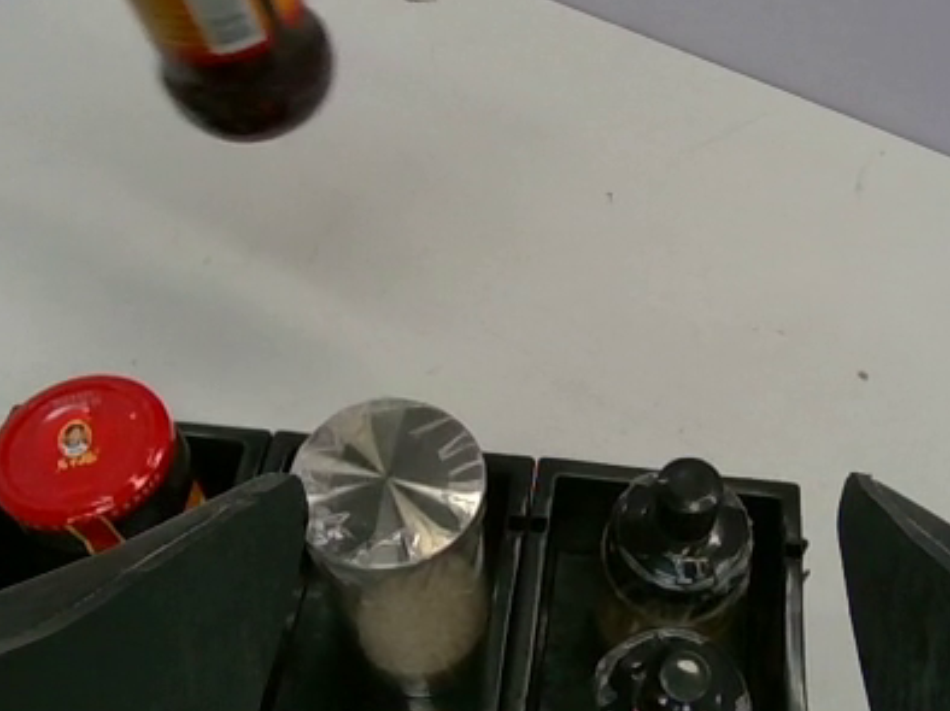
What's the minimum gripper opening that fits around the silver-lidded jar at (391, 471)?
Answer: 5.6 cm
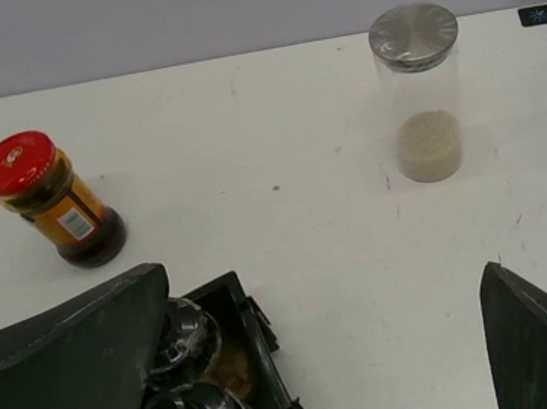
What's the minimum gripper opening that fits around the silver lid at (411, 38)?
Answer: 6.7 cm
